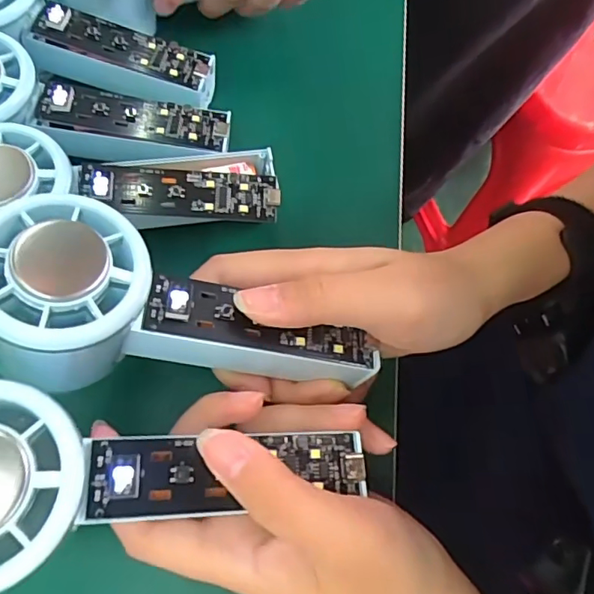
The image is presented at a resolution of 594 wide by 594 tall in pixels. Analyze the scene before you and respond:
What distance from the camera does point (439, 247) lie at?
0.951m

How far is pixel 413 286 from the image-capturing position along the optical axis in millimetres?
203

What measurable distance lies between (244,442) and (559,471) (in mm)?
172

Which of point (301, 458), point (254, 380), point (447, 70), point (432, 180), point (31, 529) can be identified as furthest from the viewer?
point (432, 180)

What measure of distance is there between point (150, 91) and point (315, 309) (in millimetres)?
168

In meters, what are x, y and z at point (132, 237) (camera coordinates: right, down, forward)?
(-0.059, -0.022, 0.188)

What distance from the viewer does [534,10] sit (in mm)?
490

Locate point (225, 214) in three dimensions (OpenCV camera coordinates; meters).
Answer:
(-0.034, -0.039, 0.249)

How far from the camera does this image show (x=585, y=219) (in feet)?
0.915

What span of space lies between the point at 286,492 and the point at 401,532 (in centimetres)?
4.4

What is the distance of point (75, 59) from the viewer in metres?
0.271

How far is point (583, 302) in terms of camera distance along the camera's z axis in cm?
28.4

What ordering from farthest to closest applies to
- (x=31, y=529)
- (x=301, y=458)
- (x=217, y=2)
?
(x=217, y=2), (x=301, y=458), (x=31, y=529)

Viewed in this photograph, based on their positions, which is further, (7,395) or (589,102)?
(589,102)

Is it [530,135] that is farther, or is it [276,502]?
[530,135]

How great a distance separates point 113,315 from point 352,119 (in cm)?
35.2

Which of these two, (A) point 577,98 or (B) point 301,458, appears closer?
(B) point 301,458

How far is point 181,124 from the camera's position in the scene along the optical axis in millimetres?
262

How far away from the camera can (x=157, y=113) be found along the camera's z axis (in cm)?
26.0

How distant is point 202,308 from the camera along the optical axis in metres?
0.201

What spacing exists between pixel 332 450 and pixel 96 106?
0.642ft

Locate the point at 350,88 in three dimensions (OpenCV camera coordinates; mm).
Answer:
(44, -172, 429)

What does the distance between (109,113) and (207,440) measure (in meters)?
0.173
